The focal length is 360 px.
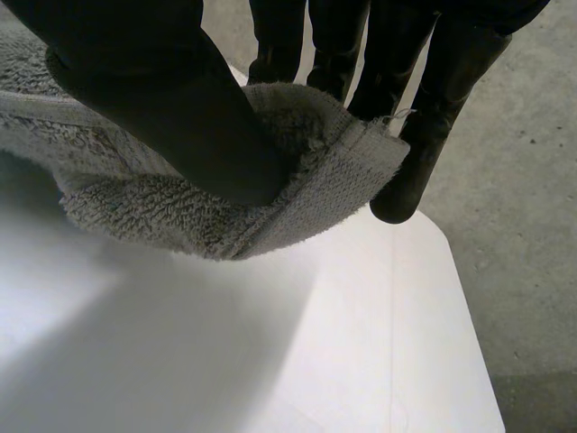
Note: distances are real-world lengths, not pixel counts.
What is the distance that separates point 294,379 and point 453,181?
559mm

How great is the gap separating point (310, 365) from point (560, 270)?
0.656 metres

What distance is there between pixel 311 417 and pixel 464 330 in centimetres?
28.5

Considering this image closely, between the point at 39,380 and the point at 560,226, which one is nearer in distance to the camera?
the point at 39,380

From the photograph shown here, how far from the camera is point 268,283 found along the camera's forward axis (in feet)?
0.818

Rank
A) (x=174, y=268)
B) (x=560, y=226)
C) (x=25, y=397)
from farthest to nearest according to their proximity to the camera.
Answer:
(x=560, y=226) > (x=174, y=268) > (x=25, y=397)

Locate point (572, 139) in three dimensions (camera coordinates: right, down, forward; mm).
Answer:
(467, -120, 571)

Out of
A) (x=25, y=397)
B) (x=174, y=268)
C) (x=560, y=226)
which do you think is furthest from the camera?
(x=560, y=226)

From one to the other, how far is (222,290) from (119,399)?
8.8 cm

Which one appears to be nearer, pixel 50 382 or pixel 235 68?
pixel 50 382

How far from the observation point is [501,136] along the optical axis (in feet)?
1.963

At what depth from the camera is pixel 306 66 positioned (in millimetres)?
641

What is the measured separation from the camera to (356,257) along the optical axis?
14.20 inches

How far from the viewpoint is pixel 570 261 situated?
0.639 meters

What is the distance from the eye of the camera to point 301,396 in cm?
19.6

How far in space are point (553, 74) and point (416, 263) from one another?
0.388m

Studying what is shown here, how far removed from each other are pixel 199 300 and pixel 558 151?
25.48 inches

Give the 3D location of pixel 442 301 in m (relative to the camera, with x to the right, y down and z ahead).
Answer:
(0.185, 0.104, 0.417)

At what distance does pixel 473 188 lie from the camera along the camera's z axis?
64.1 cm

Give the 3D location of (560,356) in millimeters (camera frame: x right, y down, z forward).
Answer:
(555, 289, 710)

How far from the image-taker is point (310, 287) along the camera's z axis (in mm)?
275

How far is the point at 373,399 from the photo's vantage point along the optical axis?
22.9cm

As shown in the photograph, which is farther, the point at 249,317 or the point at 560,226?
the point at 560,226
